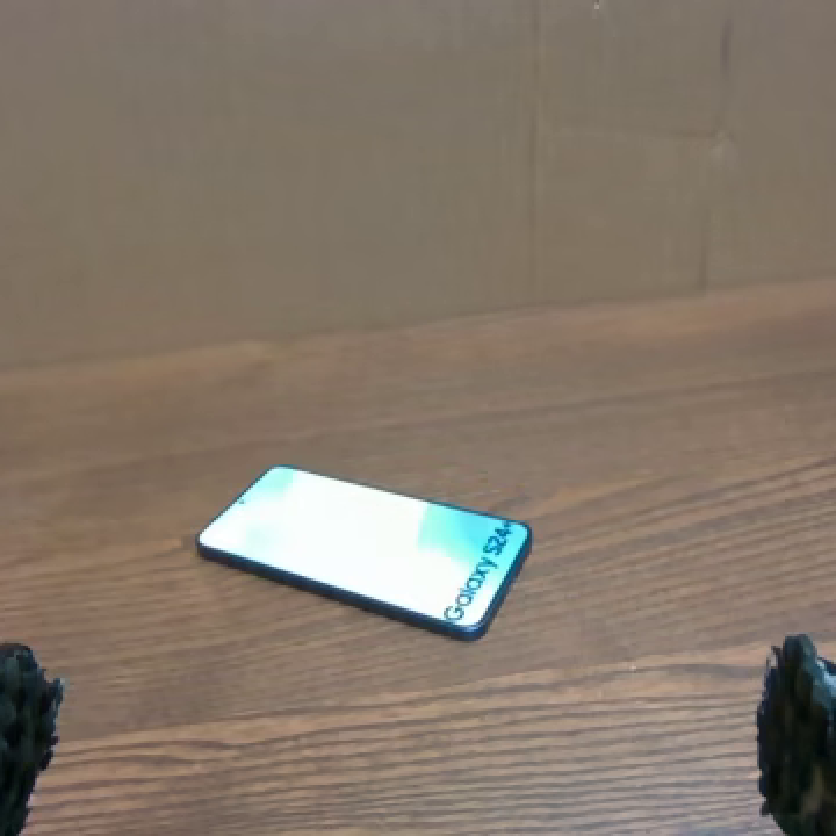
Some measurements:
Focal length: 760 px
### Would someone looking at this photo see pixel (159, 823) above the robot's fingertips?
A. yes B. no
B

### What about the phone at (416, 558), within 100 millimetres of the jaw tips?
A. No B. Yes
A

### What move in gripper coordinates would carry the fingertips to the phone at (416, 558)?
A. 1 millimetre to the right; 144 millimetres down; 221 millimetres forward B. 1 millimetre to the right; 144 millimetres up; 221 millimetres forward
A

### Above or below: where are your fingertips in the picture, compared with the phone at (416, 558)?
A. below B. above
A

